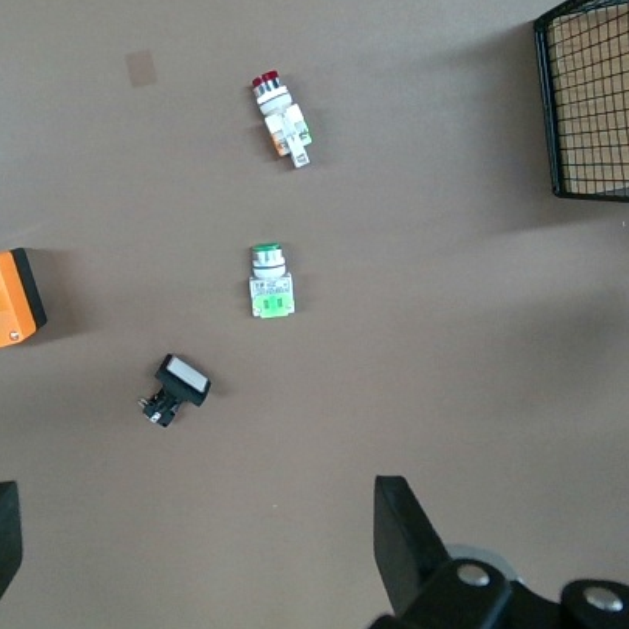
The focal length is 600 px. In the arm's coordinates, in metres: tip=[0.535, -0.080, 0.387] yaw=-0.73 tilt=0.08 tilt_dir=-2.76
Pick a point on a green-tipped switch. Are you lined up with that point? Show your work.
Green-tipped switch: pixel (271, 282)
Spot straight below the gripper: (243, 264)
Offset right in the image: about 0.026 m
Offset up in the image: about -0.013 m
Image right, in the arm's axes = (cos(yaw), sin(yaw)) = (cos(-0.73), sin(-0.73)) = (0.745, -0.667)
Image up, in the arm's axes = (-sin(yaw), cos(yaw)) = (0.667, 0.745)
Move = offset right * image right + offset up * image up = 0.026 * (0.745, -0.667) + (-0.013) * (0.667, 0.745) = (0.011, -0.027) m
Target = tip + move = (0.535, -0.080) + (0.011, -0.027) = (0.546, -0.107) m
Distance to move = sqrt(0.011^2 + (-0.027)^2) = 0.029 m
Lined up (within 0.02 m)? 0.029 >= 0.02, so no
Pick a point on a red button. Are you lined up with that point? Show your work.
Red button: pixel (281, 120)
Spot straight below the gripper: (243, 264)
Offset right in the image: about 0.035 m
Offset up in the image: about 0.127 m
Image right, in the arm's axes = (cos(yaw), sin(yaw)) = (cos(-0.73), sin(-0.73)) = (0.745, -0.667)
Image up, in the arm's axes = (-sin(yaw), cos(yaw)) = (0.667, 0.745)
Move = offset right * image right + offset up * image up = 0.035 * (0.745, -0.667) + 0.127 * (0.667, 0.745) = (0.111, 0.071) m
Target = tip + move = (0.535, -0.080) + (0.111, 0.071) = (0.646, -0.009) m
Distance to move = sqrt(0.111^2 + 0.071^2) = 0.132 m
Lined up (within 0.02 m)? 0.132 >= 0.02, so no
